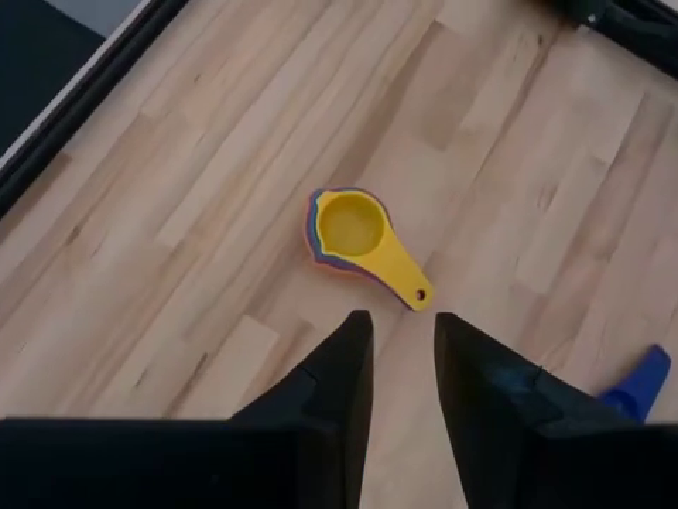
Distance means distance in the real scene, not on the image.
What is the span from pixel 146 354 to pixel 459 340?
42.9 cm

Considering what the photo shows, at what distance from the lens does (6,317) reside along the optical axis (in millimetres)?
452

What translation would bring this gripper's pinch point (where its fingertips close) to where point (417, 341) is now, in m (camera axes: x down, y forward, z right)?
(0.071, 0.366, 0.065)

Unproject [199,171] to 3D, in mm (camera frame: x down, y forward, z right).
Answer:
(-88, 497, -146)

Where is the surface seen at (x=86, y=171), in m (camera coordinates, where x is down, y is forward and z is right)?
(-0.085, 0.488, -0.258)

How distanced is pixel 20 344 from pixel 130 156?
210mm

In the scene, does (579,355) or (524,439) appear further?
(579,355)

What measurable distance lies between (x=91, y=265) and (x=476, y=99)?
46.2 cm

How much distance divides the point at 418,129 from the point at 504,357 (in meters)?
0.48

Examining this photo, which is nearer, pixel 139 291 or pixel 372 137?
pixel 139 291

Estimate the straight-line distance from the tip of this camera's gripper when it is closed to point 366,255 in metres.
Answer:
0.32

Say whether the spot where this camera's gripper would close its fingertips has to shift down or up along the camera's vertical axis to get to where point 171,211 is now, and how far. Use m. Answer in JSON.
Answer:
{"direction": "up", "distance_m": 0.065}

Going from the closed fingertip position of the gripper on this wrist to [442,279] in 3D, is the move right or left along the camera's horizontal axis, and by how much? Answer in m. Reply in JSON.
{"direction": "right", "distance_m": 0.096}

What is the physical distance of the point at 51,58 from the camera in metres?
1.43

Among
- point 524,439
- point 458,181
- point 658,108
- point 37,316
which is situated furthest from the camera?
point 658,108

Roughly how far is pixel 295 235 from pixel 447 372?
0.40 metres

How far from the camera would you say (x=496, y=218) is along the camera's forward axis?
0.51 meters

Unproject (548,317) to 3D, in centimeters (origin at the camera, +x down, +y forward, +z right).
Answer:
(7.0, 49.1, 23.3)

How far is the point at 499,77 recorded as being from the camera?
1.811 feet

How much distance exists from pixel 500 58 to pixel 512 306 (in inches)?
12.15

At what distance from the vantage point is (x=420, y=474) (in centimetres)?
44.6

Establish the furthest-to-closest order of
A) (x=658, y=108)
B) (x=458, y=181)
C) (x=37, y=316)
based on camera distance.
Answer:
(x=658, y=108)
(x=458, y=181)
(x=37, y=316)

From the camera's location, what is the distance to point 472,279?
494 mm

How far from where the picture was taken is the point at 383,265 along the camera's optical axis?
0.43 meters

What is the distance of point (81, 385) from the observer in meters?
0.44

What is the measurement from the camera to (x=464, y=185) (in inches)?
20.34
